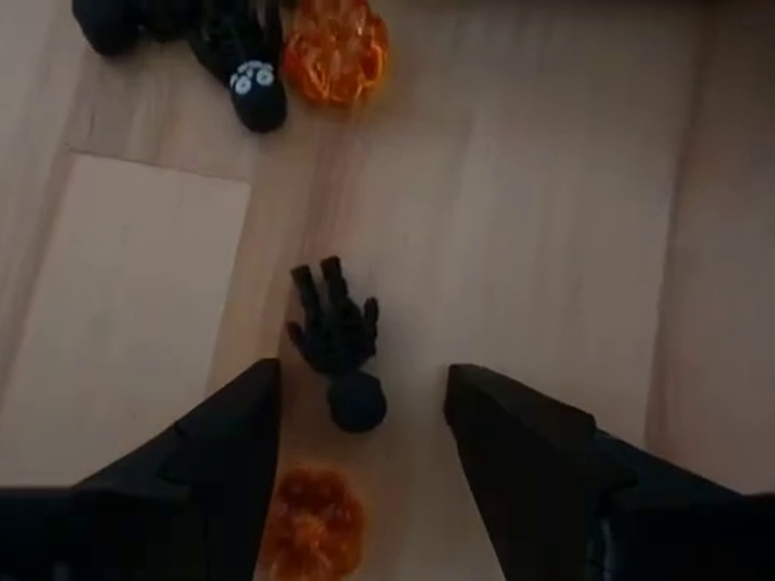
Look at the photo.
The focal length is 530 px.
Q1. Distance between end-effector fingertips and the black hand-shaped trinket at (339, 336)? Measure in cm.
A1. The fingertips are 1.4 cm from the black hand-shaped trinket at (339, 336).

